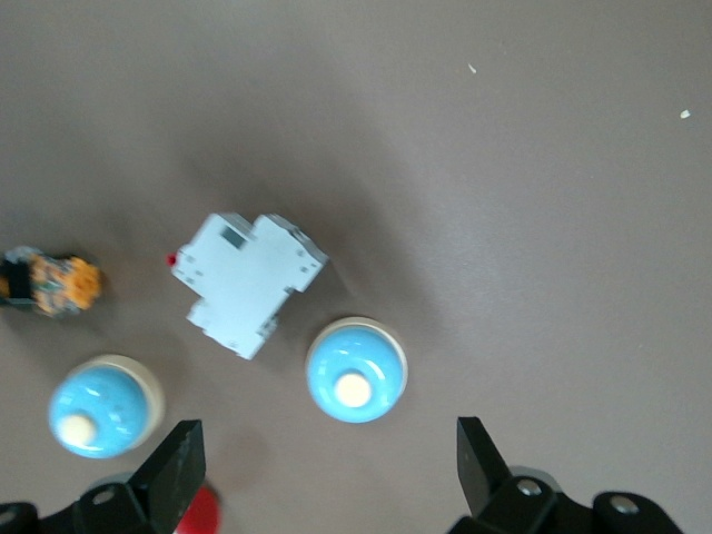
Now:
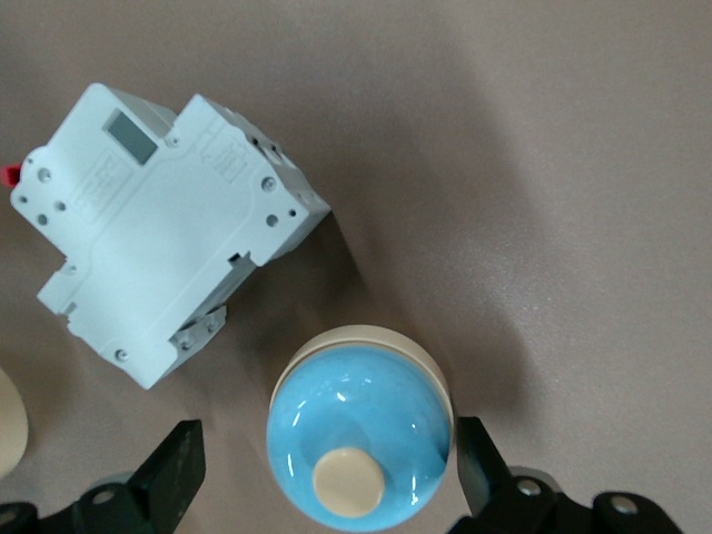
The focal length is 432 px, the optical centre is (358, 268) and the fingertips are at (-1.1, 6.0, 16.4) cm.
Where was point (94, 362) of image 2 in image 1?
[209, 352]
